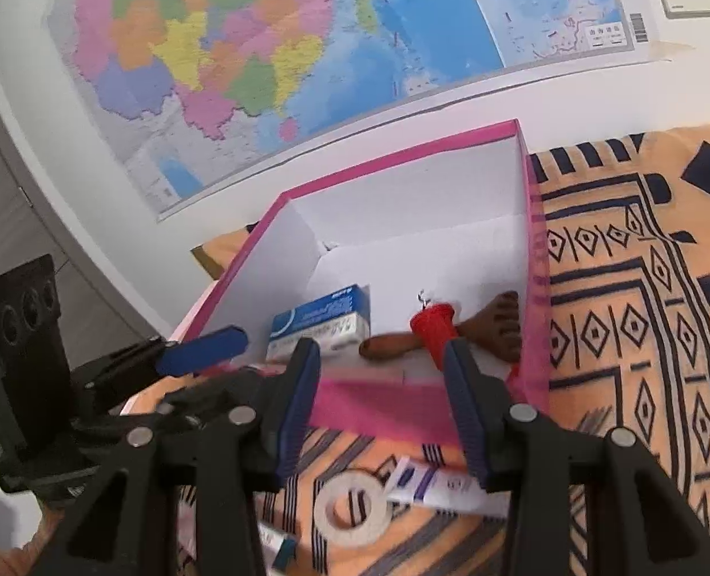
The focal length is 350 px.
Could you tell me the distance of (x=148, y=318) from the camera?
137.5cm

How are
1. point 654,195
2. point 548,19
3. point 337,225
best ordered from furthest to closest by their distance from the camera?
point 337,225
point 654,195
point 548,19

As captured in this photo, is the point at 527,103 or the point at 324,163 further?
the point at 324,163

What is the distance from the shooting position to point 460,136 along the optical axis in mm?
288

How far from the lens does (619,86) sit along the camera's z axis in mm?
214

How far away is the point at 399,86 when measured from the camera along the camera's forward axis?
12.54 inches

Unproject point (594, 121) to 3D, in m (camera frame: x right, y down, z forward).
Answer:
(0.230, -0.158, 0.253)

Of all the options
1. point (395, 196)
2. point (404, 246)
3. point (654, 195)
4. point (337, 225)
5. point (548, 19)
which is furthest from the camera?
point (337, 225)

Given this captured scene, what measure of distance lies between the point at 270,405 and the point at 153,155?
685 mm

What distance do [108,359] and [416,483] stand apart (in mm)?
221

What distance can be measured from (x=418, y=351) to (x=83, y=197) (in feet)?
4.01

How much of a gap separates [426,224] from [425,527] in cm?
30.5

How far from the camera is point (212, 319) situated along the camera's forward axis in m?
0.33

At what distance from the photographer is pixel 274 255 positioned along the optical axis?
1.341 feet

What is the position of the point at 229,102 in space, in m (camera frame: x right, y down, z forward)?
(-0.180, -0.253, 0.418)

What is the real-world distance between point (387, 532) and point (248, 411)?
0.607 feet

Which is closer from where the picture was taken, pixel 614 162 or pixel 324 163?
pixel 614 162

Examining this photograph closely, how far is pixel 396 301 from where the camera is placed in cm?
34.9

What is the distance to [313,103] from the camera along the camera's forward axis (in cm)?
37.4

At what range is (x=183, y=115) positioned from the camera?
0.47 m

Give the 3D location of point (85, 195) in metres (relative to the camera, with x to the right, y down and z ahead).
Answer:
(-0.909, -0.283, 0.890)

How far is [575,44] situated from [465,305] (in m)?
0.26

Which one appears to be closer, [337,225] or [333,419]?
[333,419]
